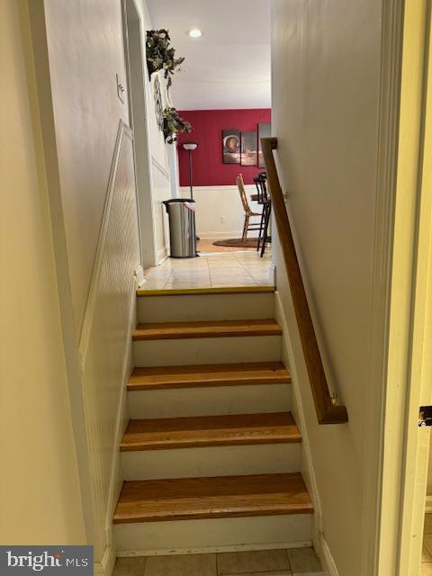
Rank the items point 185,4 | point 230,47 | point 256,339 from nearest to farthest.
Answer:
point 256,339
point 185,4
point 230,47

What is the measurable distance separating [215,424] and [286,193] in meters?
1.22

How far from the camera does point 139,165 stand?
342 centimetres

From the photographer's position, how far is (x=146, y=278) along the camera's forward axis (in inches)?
118

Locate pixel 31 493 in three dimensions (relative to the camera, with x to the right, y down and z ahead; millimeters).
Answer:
(-460, 512, 954)

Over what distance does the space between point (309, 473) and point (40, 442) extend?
46.7 inches

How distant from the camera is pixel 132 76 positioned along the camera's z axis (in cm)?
329

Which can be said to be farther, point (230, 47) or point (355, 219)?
point (230, 47)

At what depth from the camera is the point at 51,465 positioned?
1.11 metres

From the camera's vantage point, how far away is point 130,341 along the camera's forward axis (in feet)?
7.11

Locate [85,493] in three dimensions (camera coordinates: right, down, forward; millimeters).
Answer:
(-449, 710, 1324)

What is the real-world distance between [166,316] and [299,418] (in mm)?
1032

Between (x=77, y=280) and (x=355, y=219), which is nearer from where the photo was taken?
(x=355, y=219)

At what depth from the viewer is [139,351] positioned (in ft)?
7.30

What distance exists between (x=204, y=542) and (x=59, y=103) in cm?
179

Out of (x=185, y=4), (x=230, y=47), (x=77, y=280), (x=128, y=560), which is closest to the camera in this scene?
(x=77, y=280)

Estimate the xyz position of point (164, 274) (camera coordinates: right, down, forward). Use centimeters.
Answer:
(-43, -11, 318)

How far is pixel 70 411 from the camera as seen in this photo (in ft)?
4.14

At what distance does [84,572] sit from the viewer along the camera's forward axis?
1.16 metres

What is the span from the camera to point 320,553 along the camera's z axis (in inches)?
60.7

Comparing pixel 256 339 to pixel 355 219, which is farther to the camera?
pixel 256 339

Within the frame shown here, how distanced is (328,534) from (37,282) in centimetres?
139

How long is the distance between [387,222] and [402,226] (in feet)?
0.11
